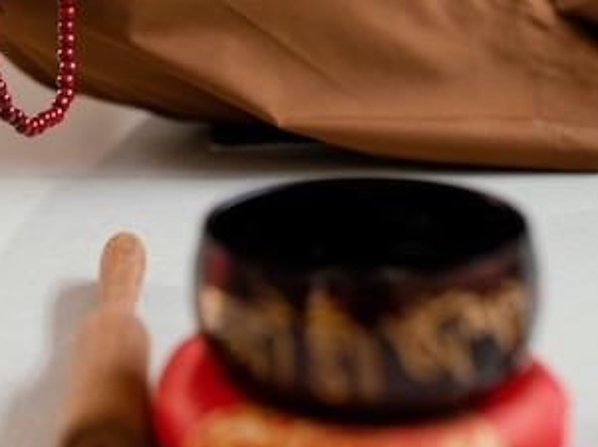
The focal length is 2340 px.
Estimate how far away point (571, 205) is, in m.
1.263
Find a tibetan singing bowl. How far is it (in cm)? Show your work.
Position in the image: (368, 297)
Edges: (197, 293), (535, 300)
Size in pixels = sqrt((535 - 197)**2 + (300 - 293)**2) = 338 px
Real size ~ 12.0 cm
Distance = focal length * real size / size in pixels = 2340 * 12.0 / 338 = 83.1 cm
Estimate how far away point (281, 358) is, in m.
0.829
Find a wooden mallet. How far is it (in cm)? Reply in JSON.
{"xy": [110, 380], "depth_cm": 88.9}
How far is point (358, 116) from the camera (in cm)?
132.7
